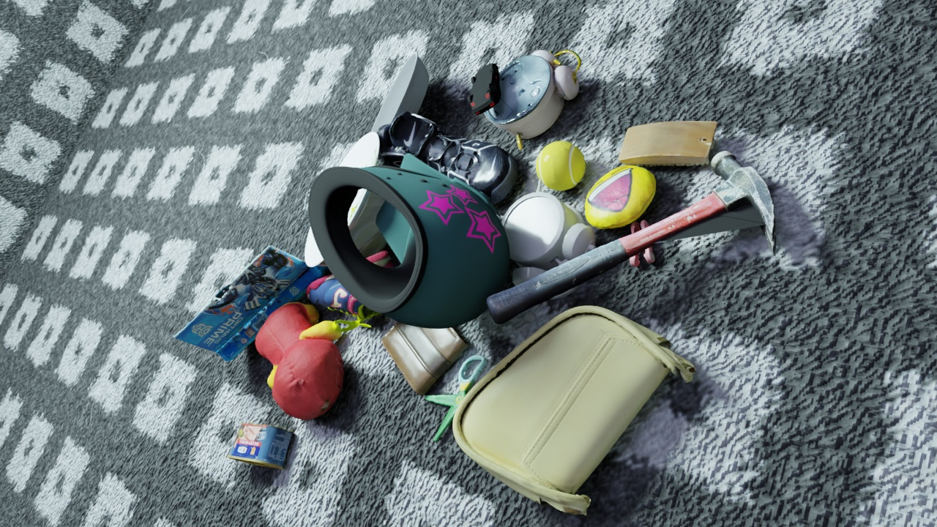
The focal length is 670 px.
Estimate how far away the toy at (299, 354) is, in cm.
103.7
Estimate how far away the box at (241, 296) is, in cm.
111.8
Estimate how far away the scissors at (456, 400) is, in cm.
86.5
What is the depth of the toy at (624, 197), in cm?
82.1
